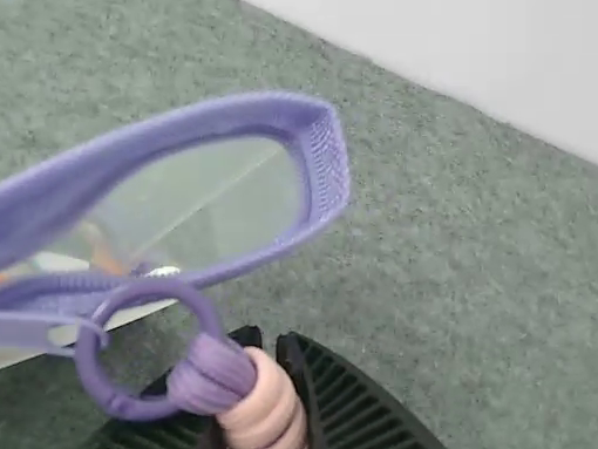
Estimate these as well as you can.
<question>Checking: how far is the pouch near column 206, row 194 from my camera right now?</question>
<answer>34.0 cm.</answer>
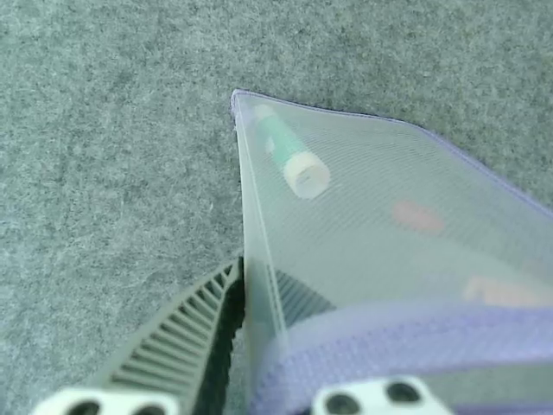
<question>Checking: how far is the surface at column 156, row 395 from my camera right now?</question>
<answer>7.5 cm.</answer>
